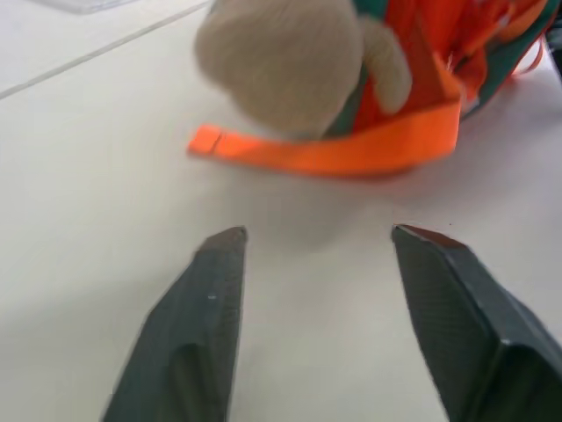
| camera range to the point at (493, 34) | 20.0 centimeters |
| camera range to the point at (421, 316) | 8.3 centimeters |
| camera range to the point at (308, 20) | 12.3 centimeters |
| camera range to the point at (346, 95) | 14.1 centimeters |
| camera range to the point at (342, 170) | 20.2 centimeters |
